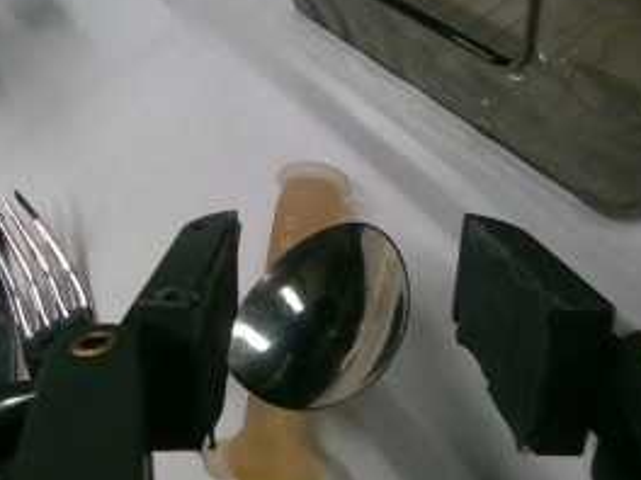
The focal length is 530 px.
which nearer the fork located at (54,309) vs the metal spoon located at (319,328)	the metal spoon
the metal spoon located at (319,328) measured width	28 millimeters
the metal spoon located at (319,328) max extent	39 millimeters
